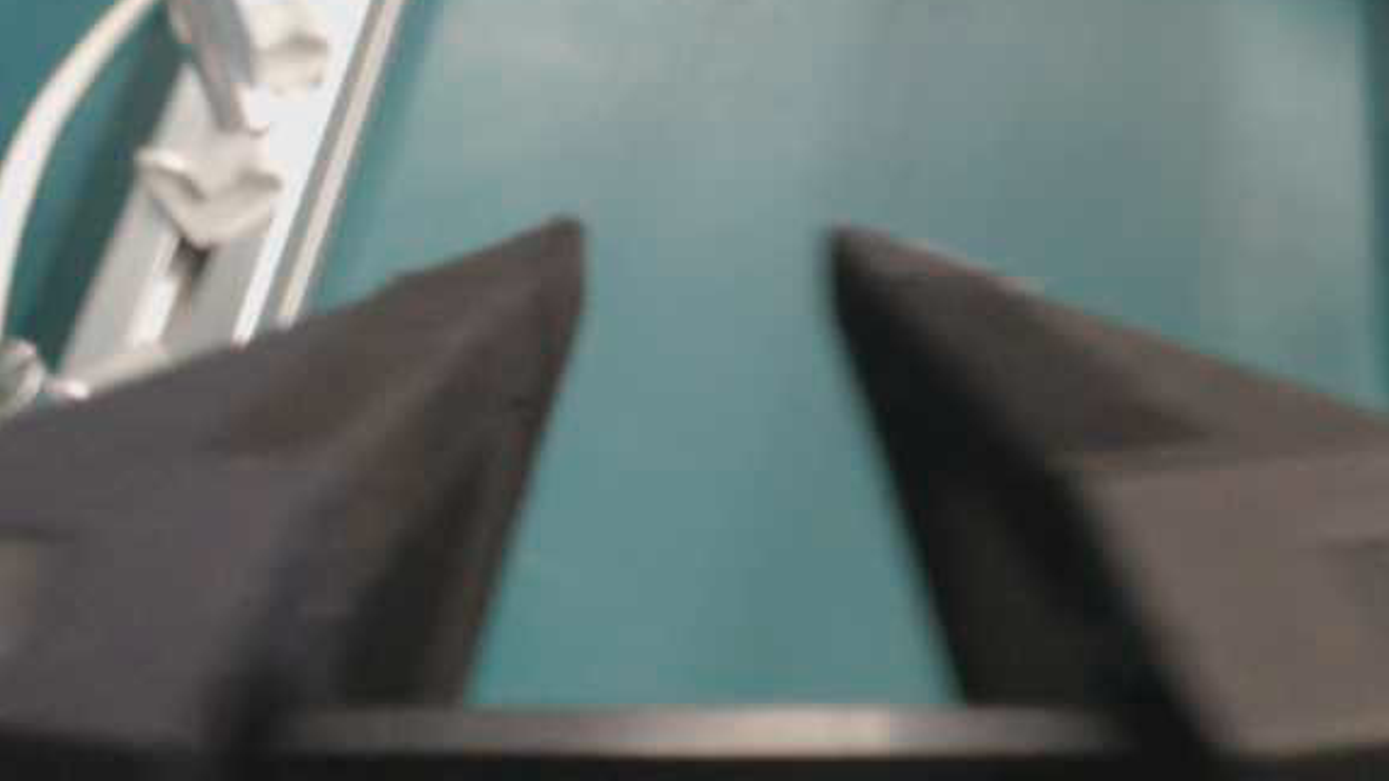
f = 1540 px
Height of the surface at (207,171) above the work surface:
3 cm
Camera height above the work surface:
28 cm
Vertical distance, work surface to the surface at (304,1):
3 cm
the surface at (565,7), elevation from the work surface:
0 cm
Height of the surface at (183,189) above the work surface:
3 cm
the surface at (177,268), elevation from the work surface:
3 cm
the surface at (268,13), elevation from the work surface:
3 cm
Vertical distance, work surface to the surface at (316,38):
3 cm
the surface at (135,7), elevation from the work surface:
0 cm
